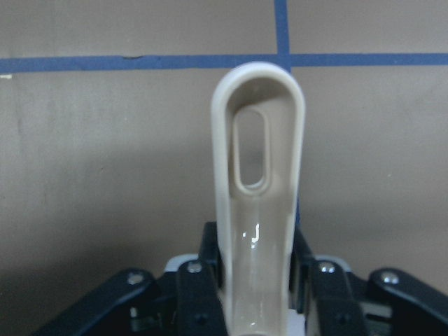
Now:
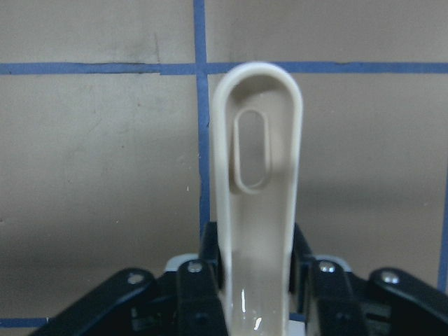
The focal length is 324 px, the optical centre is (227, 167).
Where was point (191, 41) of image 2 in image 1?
out of view
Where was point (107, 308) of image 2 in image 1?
on the gripper
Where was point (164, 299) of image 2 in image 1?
on the gripper
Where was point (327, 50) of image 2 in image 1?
[111, 40]
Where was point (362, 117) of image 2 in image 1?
[164, 123]
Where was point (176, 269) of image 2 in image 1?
on the gripper
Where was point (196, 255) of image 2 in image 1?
on the gripper
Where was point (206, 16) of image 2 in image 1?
out of view
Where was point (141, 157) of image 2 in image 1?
out of view
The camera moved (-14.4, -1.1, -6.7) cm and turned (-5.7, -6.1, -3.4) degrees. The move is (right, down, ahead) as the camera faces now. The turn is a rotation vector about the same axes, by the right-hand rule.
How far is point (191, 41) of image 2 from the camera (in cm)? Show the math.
In image 1: out of view, so can't triangulate
Depth ≈ 29.3 cm
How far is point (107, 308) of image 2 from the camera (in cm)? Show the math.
In image 1: it moves with the camera, so can't triangulate
Depth ≈ 9.0 cm
